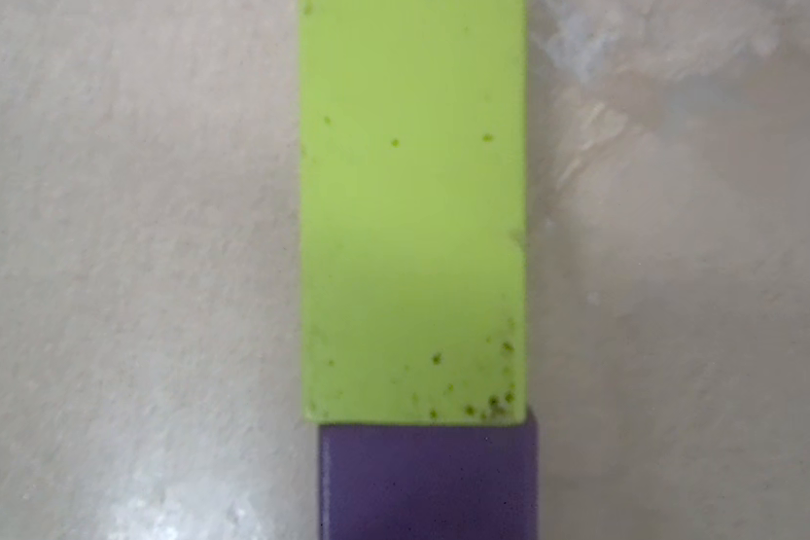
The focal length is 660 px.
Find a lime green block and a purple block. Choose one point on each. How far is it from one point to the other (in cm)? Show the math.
Lime green block: at (416, 38), depth: about 8.6 cm
Purple block: at (429, 491), depth: about 8.6 cm
Gap across the image: about 5.5 cm
Depth gap = 8.6 - 8.6 = 0.0 cm
Distance = sqrt(gap across the image^2 + depth gap^2) = sqrt(5.5^2 + 0.0^2) = 5.5 cm
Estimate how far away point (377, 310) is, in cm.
8.6
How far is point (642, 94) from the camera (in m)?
0.101
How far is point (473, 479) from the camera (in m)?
0.086
